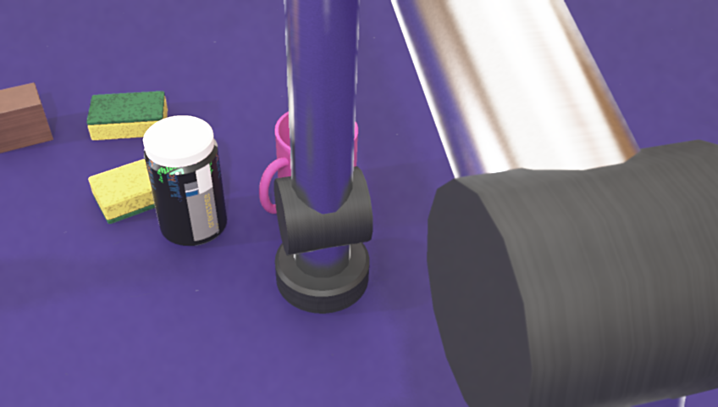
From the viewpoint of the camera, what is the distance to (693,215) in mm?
184

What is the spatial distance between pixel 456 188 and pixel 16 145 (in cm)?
82.8

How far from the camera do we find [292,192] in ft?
2.128

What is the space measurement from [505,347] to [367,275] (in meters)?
0.544

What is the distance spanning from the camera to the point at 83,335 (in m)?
0.692

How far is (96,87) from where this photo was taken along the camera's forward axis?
99.5cm

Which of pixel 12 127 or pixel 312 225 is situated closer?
pixel 312 225

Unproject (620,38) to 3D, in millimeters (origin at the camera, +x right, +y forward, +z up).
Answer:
(420, 1143, 265)

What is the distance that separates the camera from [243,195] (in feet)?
2.771

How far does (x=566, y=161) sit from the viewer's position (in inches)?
7.91

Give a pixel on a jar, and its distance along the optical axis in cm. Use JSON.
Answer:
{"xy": [185, 180], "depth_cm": 71.0}

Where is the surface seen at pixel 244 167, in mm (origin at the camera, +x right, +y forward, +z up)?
(-142, 882, 45)

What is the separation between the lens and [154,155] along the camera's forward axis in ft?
2.288

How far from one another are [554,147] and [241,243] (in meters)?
0.616

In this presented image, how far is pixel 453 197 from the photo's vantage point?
0.204m

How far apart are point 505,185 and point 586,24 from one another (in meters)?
1.078

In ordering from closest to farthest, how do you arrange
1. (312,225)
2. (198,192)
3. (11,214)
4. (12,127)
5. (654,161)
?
(654,161) < (312,225) < (198,192) < (11,214) < (12,127)

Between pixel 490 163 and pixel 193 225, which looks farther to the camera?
pixel 193 225
